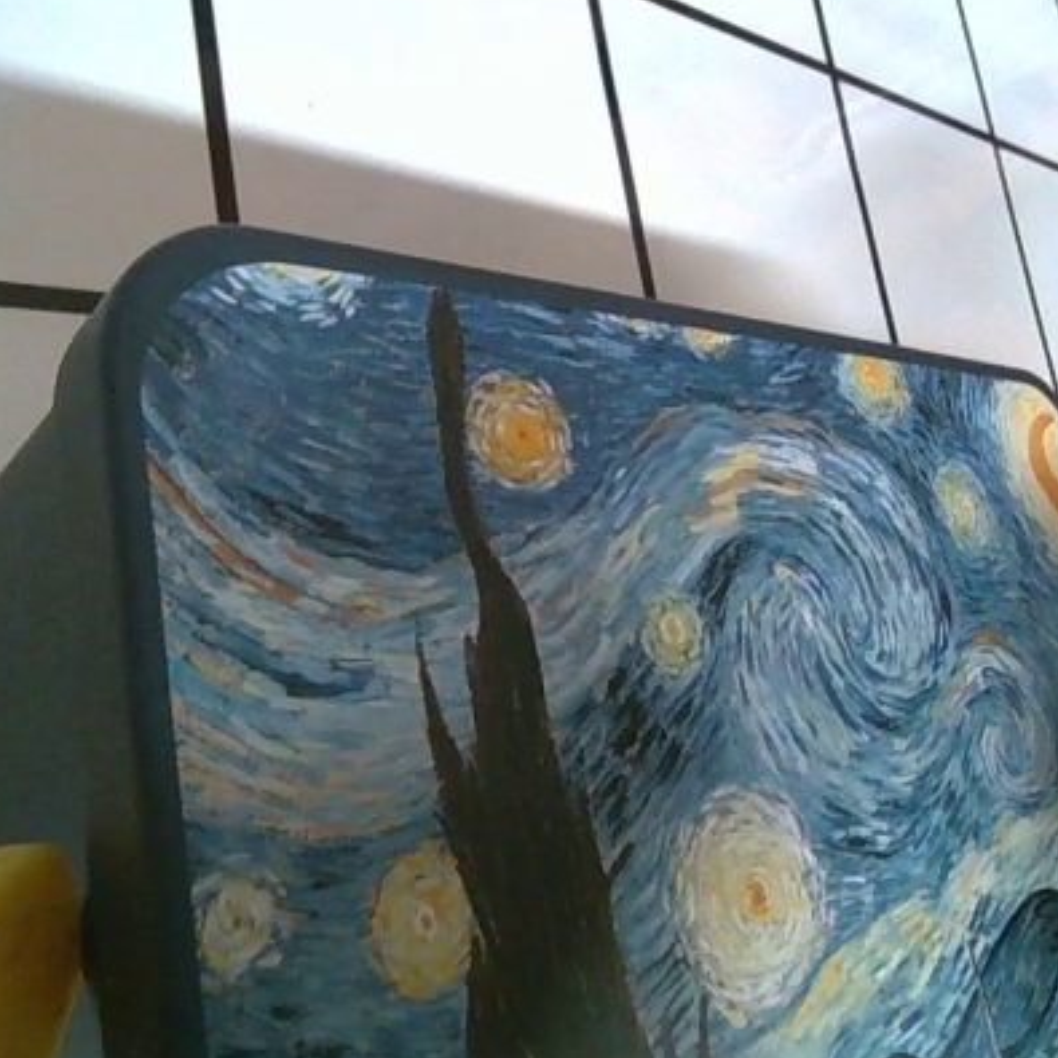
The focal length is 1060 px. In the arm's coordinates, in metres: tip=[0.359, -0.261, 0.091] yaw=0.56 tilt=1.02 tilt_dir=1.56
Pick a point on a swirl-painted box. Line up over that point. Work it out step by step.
Swirl-painted box: at (577, 721)
Where the gripper would land: (564, 905)
Gap right in the picture ≈ 0.002 m
Gap up in the picture ≈ 0.018 m
Picture right, in the arm's axes = (cos(yaw), sin(yaw)) = (cos(0.56), sin(0.56)) = (0.847, 0.531)
Picture up, in the arm's axes = (-sin(yaw), cos(yaw)) = (-0.531, 0.847)
Move = gap right * picture right + gap up * picture up = 0.002 * (0.847, 0.531) + 0.018 * (-0.531, 0.847) = (-0.008, 0.016) m
New position = tip + move = (0.359, -0.261) + (-0.008, 0.016) = (0.351, -0.245) m
Length of the move = sqrt((-0.008)^2 + 0.016^2) = 0.018 m
Lined up to begin with (within 0.02 m)? 0.018 < 0.02, so yes
